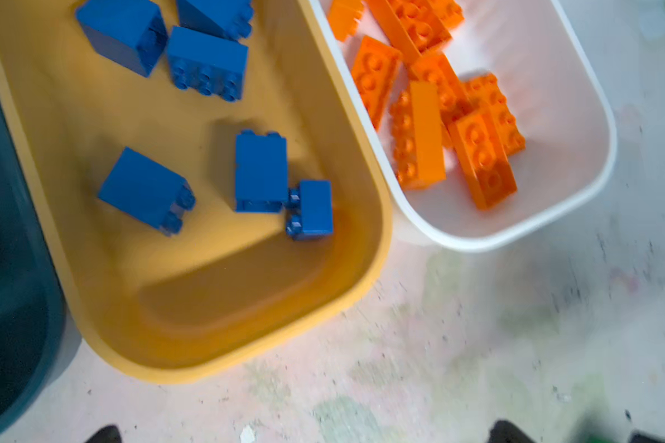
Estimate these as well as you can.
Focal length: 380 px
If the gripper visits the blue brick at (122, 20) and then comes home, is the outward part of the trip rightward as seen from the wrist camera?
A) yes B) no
B
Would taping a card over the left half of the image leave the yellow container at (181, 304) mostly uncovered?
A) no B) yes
A
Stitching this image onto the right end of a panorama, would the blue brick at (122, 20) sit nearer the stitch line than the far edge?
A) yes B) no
A
